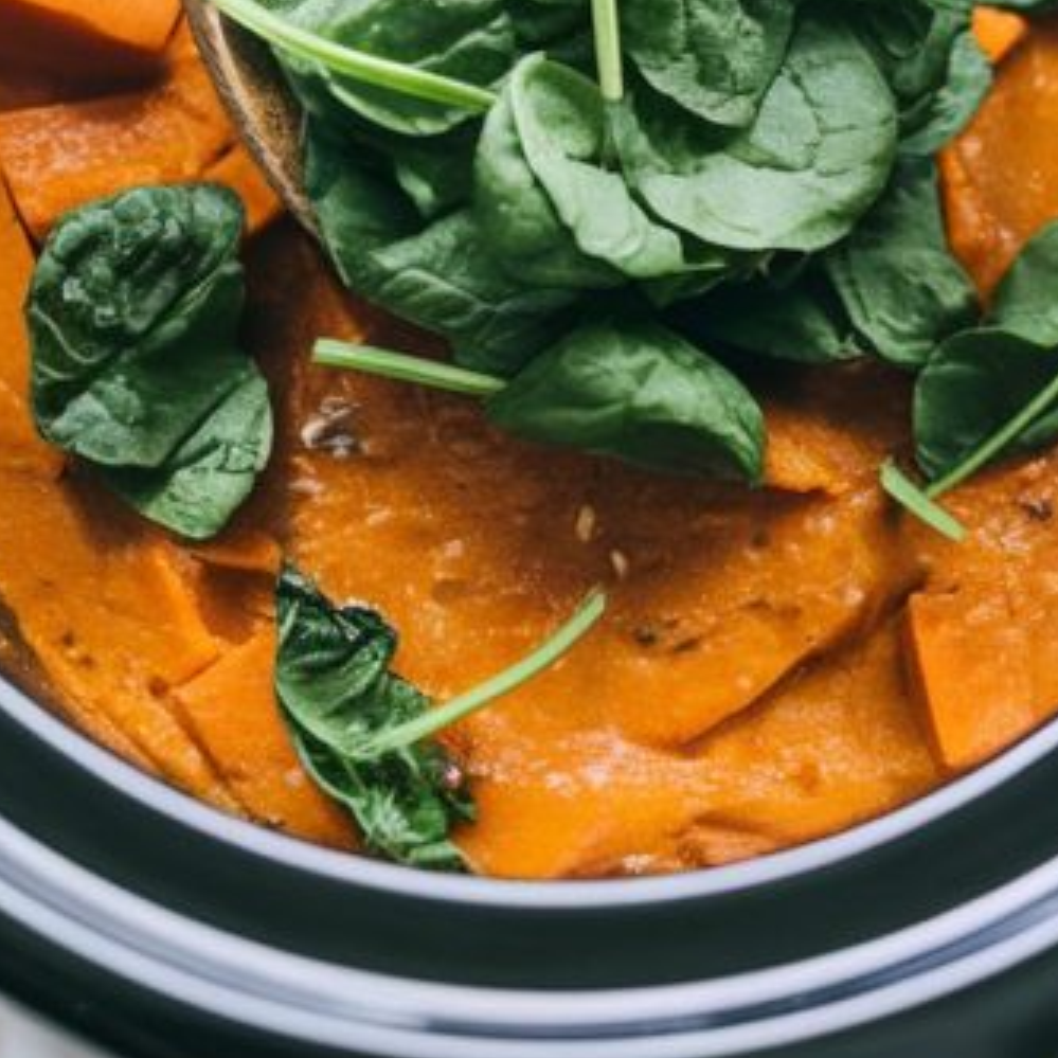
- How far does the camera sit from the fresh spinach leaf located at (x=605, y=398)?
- Approximately 22.4 in.
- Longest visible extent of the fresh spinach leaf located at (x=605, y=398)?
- Probably 2.3 in.
